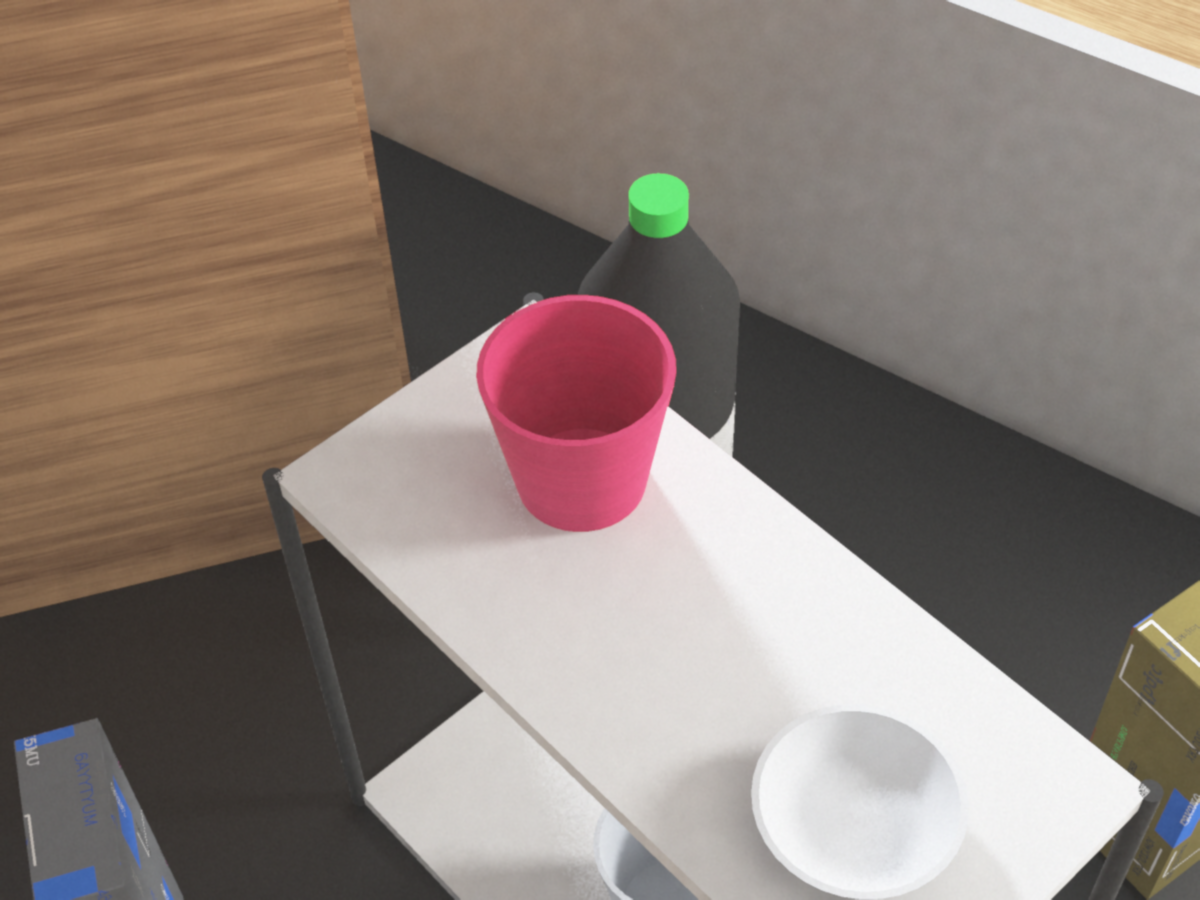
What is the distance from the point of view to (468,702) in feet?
3.558

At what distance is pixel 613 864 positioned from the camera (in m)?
0.962

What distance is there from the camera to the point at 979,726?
719mm

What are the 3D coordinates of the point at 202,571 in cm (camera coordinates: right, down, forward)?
(-25.4, 7.8, 114.9)

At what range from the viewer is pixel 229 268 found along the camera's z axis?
963 mm

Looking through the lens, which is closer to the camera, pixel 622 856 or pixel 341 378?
pixel 622 856

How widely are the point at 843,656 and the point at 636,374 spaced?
0.150 meters

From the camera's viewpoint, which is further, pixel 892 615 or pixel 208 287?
pixel 208 287

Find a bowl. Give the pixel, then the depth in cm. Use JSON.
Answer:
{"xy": [860, 801], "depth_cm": 69.5}

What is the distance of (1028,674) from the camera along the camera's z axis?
42.81 inches

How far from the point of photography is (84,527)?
3.575 ft

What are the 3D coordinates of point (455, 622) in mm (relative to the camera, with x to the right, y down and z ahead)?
(-61, 72, 755)

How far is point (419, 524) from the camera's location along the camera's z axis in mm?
788

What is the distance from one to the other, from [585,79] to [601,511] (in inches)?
21.27

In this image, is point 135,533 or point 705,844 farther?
point 135,533

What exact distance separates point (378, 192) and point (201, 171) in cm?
9.7

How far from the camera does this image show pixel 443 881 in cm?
100.2

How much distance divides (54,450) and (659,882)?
42.2 centimetres
